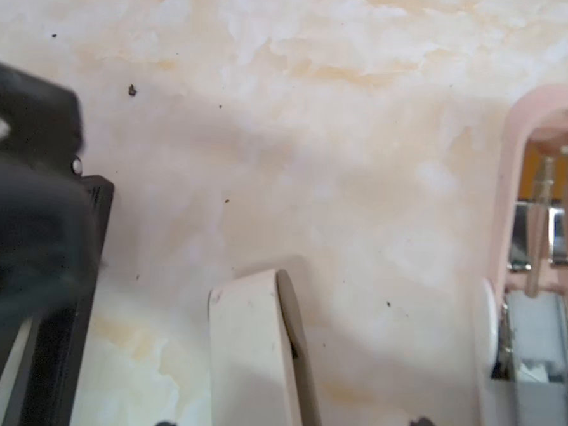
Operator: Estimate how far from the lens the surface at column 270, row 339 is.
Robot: 122mm.
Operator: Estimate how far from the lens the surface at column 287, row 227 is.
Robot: 177mm.
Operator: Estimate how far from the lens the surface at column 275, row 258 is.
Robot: 172mm.
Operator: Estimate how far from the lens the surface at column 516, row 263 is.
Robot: 120mm.
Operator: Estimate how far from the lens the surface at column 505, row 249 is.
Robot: 117mm.
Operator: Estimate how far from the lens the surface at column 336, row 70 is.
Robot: 206mm.
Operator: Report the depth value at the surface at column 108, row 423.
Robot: 161mm.
